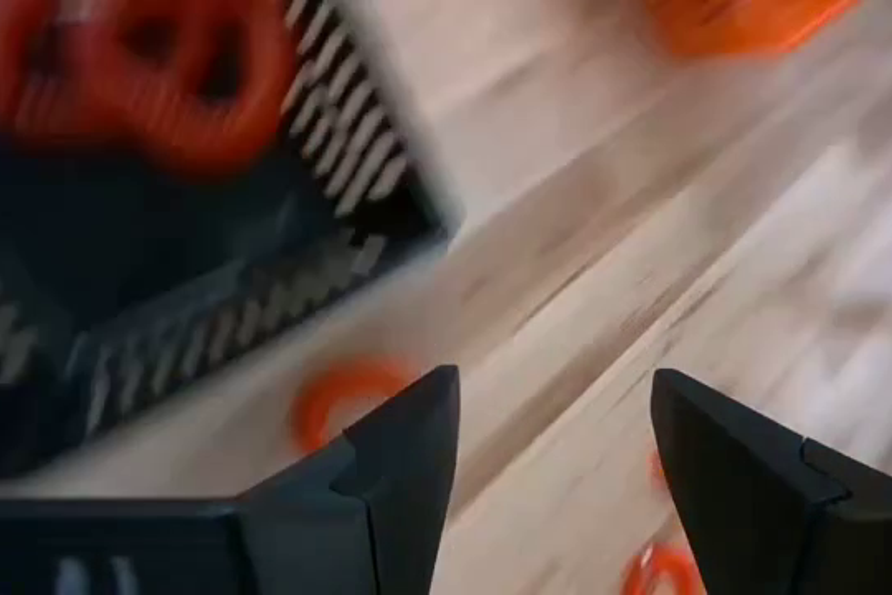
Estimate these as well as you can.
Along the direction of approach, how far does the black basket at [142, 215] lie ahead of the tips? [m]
0.053
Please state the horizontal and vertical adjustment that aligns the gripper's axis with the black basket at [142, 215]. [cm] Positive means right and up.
[-11.7, 2.7]
